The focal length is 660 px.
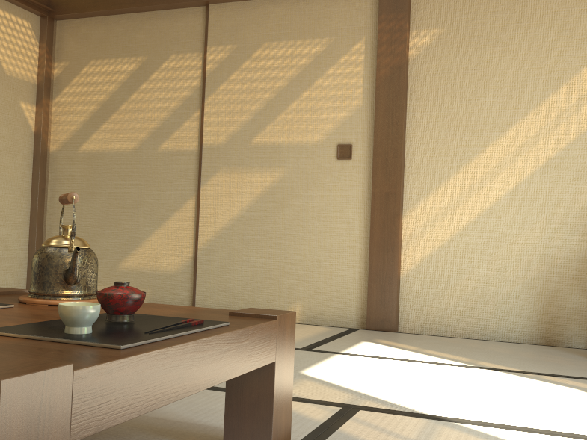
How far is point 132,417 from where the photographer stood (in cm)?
103

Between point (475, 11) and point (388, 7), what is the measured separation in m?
0.54

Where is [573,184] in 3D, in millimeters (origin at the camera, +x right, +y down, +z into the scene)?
(1635, -209, 3871)

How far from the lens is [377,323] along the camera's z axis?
4.16 m

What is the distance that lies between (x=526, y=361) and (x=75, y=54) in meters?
4.01

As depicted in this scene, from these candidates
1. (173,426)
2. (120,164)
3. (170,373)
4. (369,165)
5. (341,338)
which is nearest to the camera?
(170,373)

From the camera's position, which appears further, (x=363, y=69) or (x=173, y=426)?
(x=363, y=69)

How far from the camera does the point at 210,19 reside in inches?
188

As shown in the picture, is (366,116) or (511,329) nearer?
(511,329)

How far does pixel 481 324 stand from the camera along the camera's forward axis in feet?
13.2

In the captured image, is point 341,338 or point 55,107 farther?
point 55,107

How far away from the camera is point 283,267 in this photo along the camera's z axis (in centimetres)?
449

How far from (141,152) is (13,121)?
1.00 metres

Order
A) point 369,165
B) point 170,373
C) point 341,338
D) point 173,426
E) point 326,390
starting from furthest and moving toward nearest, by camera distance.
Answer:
point 369,165, point 341,338, point 326,390, point 173,426, point 170,373

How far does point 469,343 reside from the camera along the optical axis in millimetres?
3761

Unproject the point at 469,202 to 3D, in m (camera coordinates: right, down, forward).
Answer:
(1.08, -0.11, 4.08)

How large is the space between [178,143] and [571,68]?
2673mm

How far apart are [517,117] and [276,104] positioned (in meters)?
1.58

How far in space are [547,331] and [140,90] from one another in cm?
329

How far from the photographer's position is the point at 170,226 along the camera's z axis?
4.85 m

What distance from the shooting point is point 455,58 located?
415 centimetres

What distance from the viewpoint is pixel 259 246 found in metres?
4.56

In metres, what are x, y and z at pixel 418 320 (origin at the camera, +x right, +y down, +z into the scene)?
(0.78, 0.63, 4.15)
